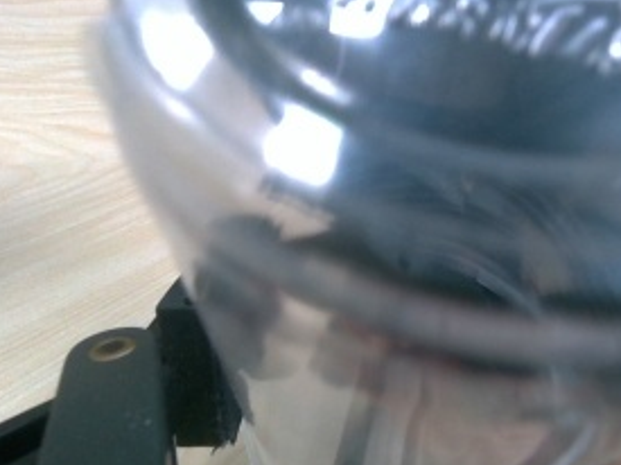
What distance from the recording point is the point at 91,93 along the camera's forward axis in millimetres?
321

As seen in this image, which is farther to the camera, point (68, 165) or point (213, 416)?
point (68, 165)

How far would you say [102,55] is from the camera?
1.148 ft

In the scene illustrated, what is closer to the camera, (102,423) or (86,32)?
(102,423)

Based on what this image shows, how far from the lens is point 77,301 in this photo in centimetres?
23.8

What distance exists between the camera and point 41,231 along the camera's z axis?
0.802ft

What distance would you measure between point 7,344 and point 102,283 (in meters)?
0.053

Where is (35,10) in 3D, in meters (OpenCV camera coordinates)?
(-0.174, -0.142, 0.327)

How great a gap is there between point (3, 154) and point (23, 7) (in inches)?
4.95

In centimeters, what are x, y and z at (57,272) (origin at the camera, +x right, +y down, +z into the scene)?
(-11.6, 1.8, 23.9)

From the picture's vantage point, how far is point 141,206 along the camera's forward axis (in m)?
0.302

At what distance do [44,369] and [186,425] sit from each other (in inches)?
6.53

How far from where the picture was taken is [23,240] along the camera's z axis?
23.5 centimetres

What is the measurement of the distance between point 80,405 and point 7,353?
6.85 inches

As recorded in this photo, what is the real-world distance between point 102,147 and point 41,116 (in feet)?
0.114

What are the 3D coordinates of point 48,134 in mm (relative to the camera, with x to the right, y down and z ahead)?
(-141, -54, 279)

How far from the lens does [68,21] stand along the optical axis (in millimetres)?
346

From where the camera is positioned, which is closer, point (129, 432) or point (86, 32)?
point (129, 432)

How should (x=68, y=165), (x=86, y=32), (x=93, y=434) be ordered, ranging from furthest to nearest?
(x=86, y=32)
(x=68, y=165)
(x=93, y=434)

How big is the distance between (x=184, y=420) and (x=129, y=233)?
0.746 ft

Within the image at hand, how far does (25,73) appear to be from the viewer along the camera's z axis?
0.291 m

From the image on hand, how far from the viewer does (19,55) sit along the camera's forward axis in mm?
294

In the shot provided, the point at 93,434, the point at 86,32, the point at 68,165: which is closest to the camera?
the point at 93,434
